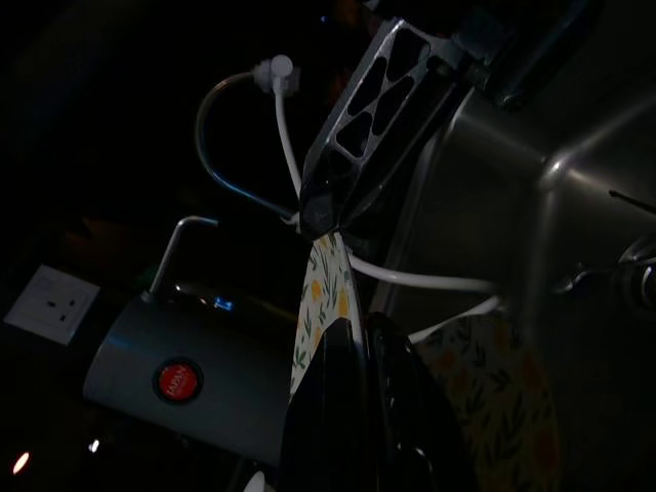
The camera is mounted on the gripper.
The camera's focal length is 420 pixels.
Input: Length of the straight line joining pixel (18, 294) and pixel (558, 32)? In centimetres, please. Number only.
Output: 63.2
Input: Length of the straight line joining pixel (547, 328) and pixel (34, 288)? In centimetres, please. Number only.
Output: 63.0
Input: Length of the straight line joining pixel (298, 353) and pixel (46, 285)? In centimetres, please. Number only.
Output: 47.0
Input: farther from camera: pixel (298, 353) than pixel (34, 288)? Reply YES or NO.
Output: NO
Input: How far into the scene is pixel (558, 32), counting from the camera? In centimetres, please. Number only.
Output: 10.3
